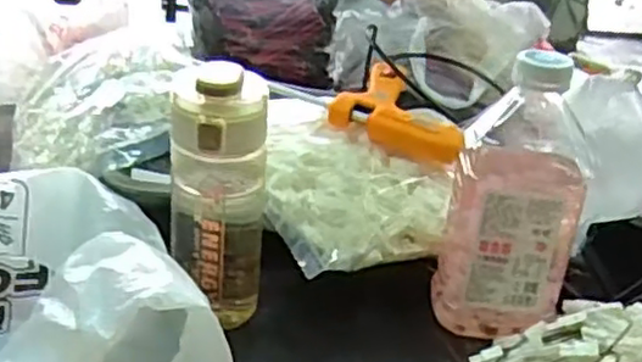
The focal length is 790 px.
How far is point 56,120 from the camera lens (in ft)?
2.43

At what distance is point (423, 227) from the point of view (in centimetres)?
65.2

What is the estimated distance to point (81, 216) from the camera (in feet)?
1.93

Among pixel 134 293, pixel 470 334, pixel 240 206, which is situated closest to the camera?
pixel 134 293

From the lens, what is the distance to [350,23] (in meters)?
0.97

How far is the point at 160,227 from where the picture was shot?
2.047 ft

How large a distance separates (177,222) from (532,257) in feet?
0.87

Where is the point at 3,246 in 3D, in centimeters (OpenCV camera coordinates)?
(-22.0, 4.5, 54.7)

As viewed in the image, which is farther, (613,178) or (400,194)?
(613,178)

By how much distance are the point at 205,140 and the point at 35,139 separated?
29.4cm

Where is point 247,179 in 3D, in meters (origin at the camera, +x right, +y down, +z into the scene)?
(-0.052, -0.001, 0.563)

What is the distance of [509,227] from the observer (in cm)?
57.8

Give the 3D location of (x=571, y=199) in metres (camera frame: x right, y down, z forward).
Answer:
(0.182, 0.013, 0.572)

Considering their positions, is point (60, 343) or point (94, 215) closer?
point (60, 343)

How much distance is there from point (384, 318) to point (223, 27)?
418 millimetres

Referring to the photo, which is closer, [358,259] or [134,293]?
[134,293]

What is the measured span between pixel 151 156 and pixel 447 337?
28.6 cm

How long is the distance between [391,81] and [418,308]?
0.22 meters

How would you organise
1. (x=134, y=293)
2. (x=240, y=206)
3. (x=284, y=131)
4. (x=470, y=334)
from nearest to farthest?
(x=134, y=293) → (x=240, y=206) → (x=470, y=334) → (x=284, y=131)

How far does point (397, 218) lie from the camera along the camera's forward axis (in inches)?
25.55

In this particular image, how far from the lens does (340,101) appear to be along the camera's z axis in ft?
2.30

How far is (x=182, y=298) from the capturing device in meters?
0.46

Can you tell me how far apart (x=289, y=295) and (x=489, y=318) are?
164 mm
